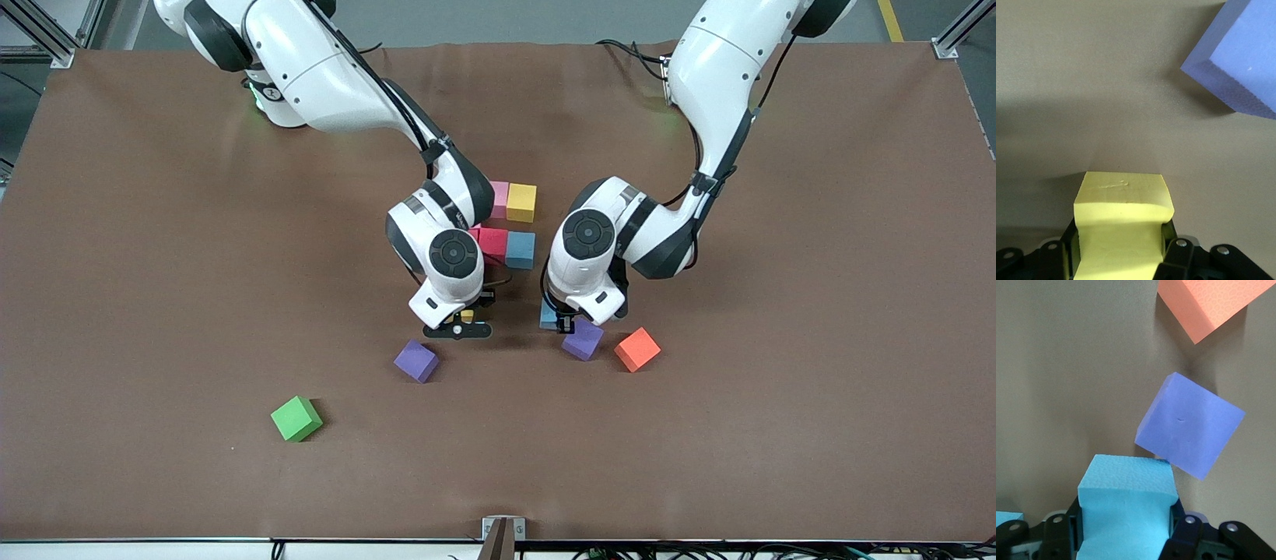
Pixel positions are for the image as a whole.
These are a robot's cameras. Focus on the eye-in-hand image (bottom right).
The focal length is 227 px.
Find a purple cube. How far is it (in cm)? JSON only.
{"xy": [1189, 424], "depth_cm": 16.5}
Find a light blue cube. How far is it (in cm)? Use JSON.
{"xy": [1128, 498], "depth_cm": 13.1}
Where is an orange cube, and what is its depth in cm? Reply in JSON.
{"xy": [1211, 303], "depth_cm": 14.9}
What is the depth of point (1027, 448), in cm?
23.1
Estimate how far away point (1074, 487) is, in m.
0.24
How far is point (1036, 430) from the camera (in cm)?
22.8
